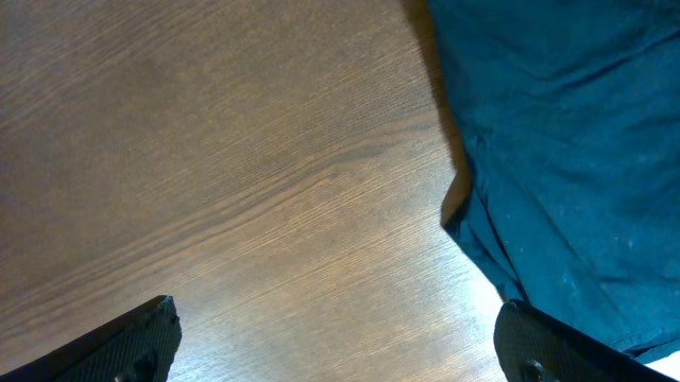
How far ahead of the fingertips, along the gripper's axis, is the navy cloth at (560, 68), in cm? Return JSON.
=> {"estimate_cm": 20.9}
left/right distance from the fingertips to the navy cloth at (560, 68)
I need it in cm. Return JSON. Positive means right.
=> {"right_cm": 17.1}
